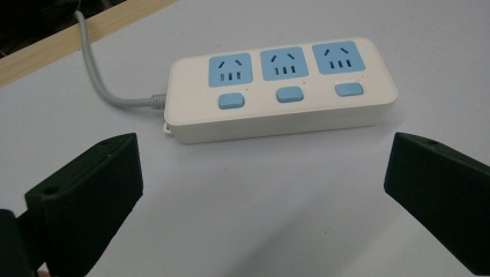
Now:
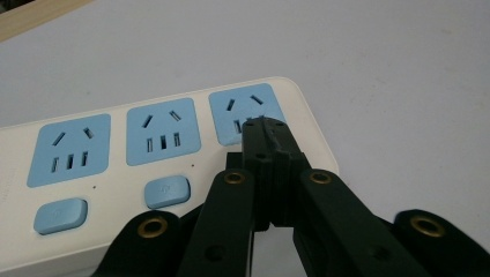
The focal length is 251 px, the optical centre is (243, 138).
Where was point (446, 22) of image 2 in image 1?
out of view
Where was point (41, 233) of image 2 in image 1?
[222, 108]
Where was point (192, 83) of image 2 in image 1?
[290, 44]
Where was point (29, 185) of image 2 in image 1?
[210, 86]
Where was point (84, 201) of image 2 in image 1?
[242, 95]
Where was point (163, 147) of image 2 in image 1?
[285, 72]
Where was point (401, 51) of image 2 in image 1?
[464, 27]
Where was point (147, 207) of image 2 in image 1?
[278, 100]
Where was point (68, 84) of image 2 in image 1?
[205, 40]
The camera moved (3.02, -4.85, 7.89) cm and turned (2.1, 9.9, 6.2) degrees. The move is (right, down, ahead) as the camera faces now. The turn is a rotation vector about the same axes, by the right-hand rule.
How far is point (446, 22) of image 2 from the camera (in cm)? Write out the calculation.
Same point in image 1: out of view, so can't triangulate
Depth ≈ 21.4 cm
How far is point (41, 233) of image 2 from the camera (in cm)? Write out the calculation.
Same point in image 1: (222, 108)
Lens distortion: small
Corrected for the turn = (222, 108) rotated by (-2.1, -9.9, -6.2) degrees = (175, 121)
Disparity in x = 175 - 41 = 134 px
Pixels from centre = 175 - 243 = -68 px
Depth = (focal length * move right - pixels from centre * move ahead) / disparity = (251 * 3.02 - (-68) * 7.89) / 134 = (758.02 - (-536.52)) / 134 = 1294.54 / 134 = 9.7 cm
